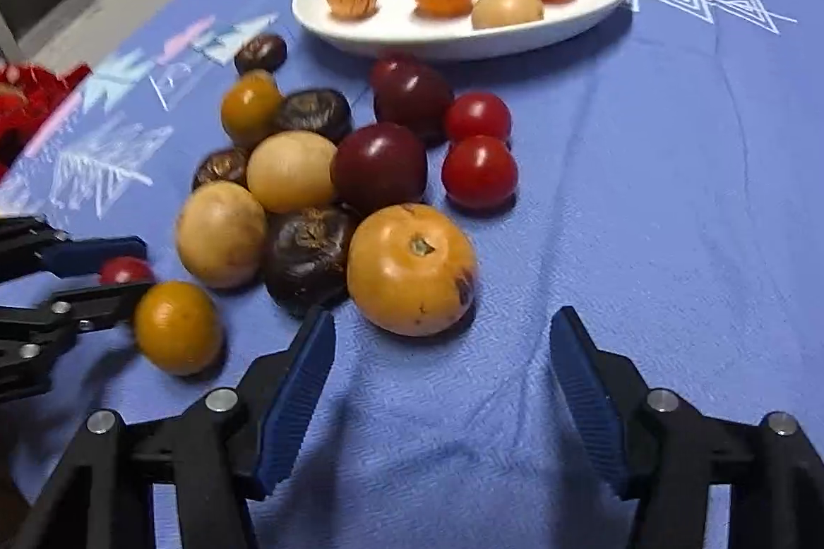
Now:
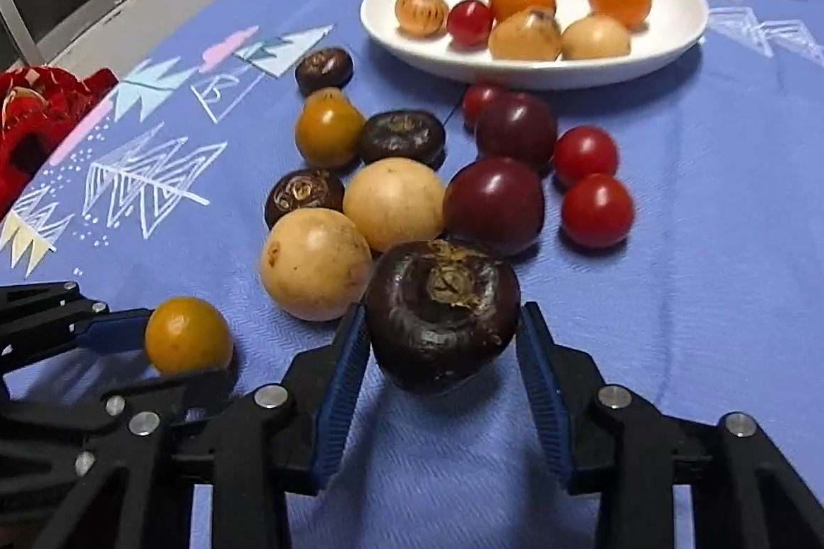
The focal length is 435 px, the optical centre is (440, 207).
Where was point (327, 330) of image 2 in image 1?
[231, 297]
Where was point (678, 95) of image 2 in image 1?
[598, 61]
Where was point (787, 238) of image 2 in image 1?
[700, 200]
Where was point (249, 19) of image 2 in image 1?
[208, 10]
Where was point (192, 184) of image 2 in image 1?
[141, 167]
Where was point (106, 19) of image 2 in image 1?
[85, 15]
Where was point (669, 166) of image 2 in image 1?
[573, 130]
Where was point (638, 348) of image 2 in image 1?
[512, 307]
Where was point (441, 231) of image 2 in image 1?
[333, 198]
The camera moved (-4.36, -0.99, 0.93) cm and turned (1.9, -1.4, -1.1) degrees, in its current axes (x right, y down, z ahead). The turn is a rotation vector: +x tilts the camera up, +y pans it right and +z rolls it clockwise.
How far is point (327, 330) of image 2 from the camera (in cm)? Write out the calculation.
In image 1: (231, 297)
Lens distortion: too large to triangulate
Depth: about 16.8 cm
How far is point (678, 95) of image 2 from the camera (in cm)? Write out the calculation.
In image 1: (598, 61)
Lens distortion: too large to triangulate
Depth: about 23.1 cm
